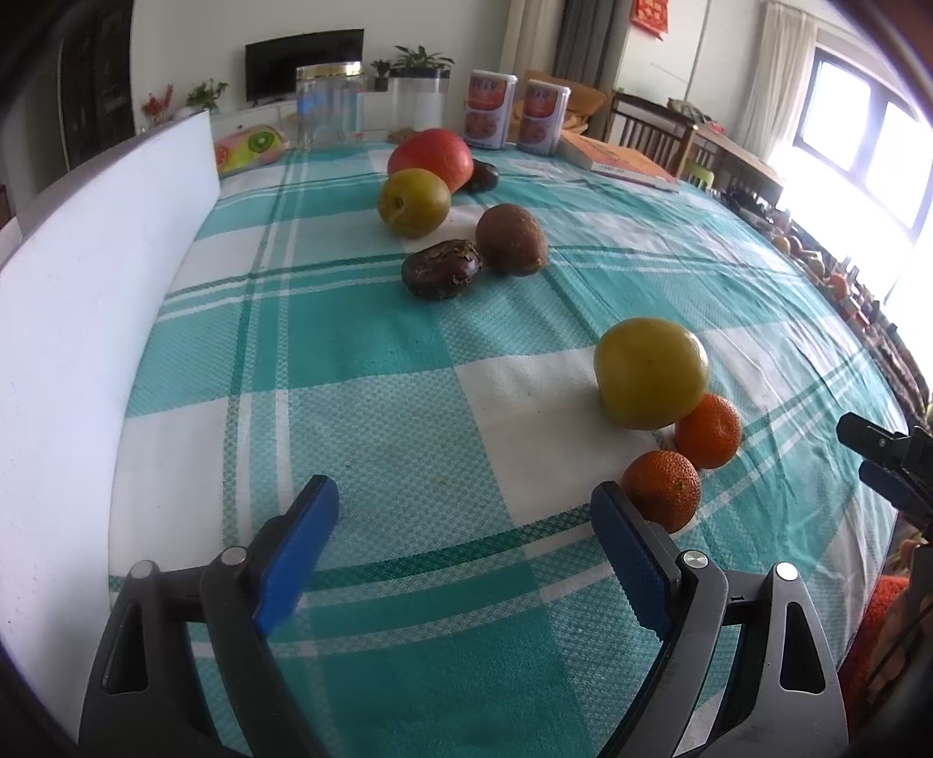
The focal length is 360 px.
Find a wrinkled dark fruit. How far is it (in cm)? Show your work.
Location: (441, 269)
Edge pixels: (406, 286), (480, 255)
Size in pixels = √((480 − 406)² + (286 − 255)²) = 80 px
Real size ≈ 4.0 cm
Distance = focal length × real size ÷ size in pixels = 360 × 4.0 ÷ 80 = 18.0 cm
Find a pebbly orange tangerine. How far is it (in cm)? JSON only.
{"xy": [662, 488], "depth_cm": 10.5}
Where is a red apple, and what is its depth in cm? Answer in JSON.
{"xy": [431, 157], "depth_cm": 22.7}
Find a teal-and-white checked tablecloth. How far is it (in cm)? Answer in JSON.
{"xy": [379, 373], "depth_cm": 15.2}
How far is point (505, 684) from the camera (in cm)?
8.1
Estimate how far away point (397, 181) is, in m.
0.204
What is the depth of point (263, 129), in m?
0.320
